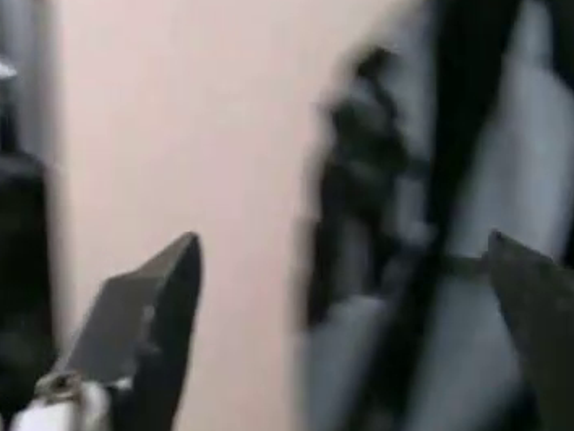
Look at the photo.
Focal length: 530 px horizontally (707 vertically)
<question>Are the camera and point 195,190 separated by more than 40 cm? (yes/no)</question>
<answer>Yes.</answer>
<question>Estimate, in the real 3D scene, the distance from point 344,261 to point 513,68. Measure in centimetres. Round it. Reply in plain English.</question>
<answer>I'd say 14 cm.</answer>
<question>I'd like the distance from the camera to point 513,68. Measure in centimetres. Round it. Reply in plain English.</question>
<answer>About 31 cm from the camera.</answer>
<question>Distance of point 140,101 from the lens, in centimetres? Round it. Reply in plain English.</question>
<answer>60 cm.</answer>
